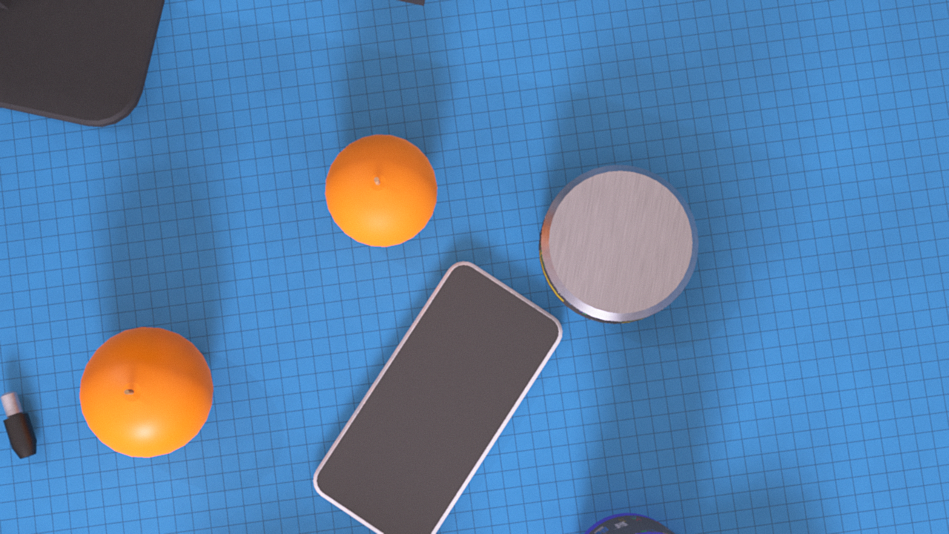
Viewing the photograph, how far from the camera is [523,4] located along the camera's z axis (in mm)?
750

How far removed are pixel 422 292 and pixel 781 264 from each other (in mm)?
202

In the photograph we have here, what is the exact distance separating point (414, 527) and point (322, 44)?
0.277 metres

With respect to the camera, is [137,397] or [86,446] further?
[86,446]

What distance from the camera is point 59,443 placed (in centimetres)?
72.6

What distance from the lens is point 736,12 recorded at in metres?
0.749

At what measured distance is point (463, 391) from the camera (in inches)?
28.38

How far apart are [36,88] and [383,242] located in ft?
0.716

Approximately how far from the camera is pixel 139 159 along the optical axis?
2.431 feet

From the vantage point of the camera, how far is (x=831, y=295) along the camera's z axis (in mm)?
734

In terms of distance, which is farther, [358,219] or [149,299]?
[149,299]

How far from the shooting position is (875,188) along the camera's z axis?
0.740 meters

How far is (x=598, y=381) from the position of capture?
0.730 meters

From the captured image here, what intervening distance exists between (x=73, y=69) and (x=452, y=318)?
0.256 meters

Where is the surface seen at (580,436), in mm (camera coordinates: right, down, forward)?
(59, 94, 727)

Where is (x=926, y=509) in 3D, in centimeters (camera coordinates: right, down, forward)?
(25.0, 13.4, 72.3)
